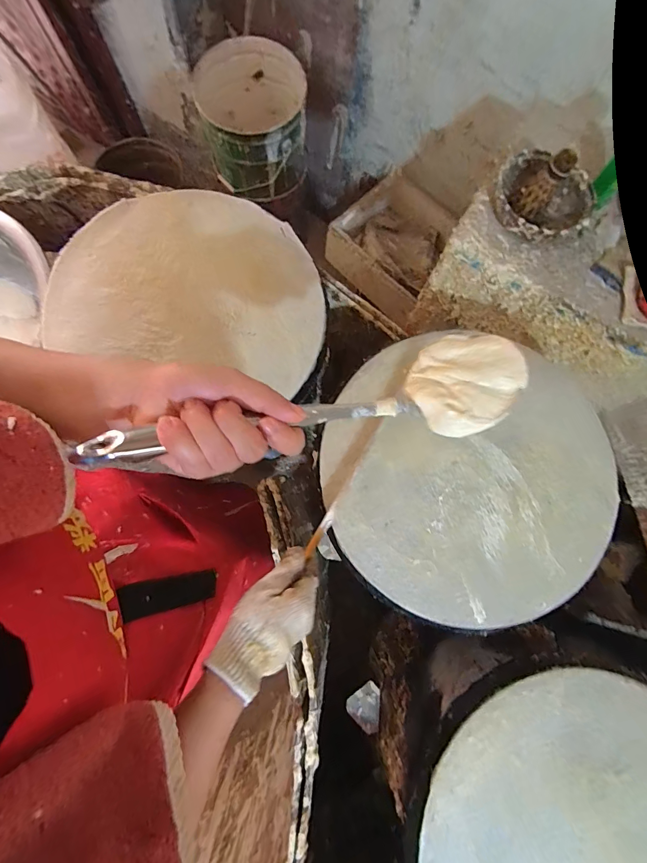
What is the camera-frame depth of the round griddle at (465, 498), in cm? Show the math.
Edges: (448, 332), (448, 628)
Real size parallel to the image plane ≈ 38.7 cm
Size in the image = 628 − 332 = 296 px
Focal length ≈ 370 px
Distance from the camera = focal length × real size ÷ size in the image = 370 × 38.7 ÷ 296 = 48.4 cm
